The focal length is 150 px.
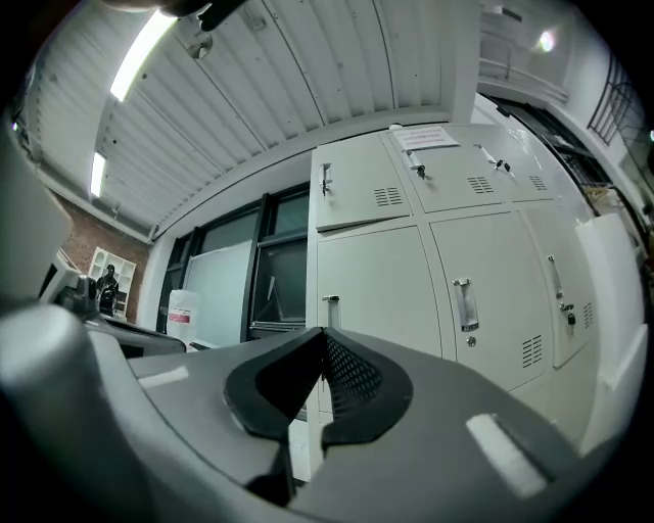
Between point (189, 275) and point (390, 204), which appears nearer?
point (390, 204)

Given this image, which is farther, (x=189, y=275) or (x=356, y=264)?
(x=189, y=275)

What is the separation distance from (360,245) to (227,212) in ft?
7.880

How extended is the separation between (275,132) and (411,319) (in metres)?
1.951

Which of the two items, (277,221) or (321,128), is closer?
(321,128)

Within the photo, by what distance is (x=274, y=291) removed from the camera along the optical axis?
4.810 feet

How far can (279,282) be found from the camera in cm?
145.9

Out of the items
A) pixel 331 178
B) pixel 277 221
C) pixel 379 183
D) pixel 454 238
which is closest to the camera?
pixel 454 238

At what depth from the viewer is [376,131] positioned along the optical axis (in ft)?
3.865

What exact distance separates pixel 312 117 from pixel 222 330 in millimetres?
2396

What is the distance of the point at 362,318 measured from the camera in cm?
31.6

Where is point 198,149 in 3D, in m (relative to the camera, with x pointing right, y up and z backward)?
(-1.560, 1.319, -1.313)

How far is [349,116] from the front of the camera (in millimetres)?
1218

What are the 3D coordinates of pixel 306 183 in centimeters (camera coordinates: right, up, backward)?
(-24.5, 86.2, -166.9)

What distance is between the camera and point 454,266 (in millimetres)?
283

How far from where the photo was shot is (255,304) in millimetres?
1307

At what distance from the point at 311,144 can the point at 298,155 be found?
0.569ft

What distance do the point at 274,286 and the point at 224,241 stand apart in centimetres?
119.5

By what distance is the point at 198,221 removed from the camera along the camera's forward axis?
216.2 cm

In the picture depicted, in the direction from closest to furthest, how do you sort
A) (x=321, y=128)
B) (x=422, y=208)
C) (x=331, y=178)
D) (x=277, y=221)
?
(x=422, y=208)
(x=331, y=178)
(x=321, y=128)
(x=277, y=221)

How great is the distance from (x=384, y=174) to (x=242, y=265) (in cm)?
165.2

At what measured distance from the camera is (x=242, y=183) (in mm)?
1616

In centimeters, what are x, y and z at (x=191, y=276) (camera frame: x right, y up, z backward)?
(-211.1, -28.4, -194.3)
